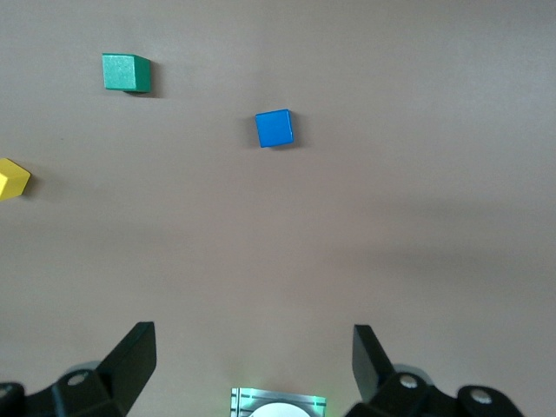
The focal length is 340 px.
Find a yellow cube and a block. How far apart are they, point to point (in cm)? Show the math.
Yellow cube: at (14, 177), depth ≈ 55.3 cm
Block: at (126, 71), depth ≈ 48.2 cm
Offset in the image plane ≈ 26.3 cm
Depth offset = 55.3 - 48.2 = 7.1 cm
Distance = √(offset in the image plane² + depth offset²) = √(26.3² + 7.1²) = 27.2 cm
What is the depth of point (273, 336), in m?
0.650
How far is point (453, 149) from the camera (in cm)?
53.6
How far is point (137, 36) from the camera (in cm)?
51.5
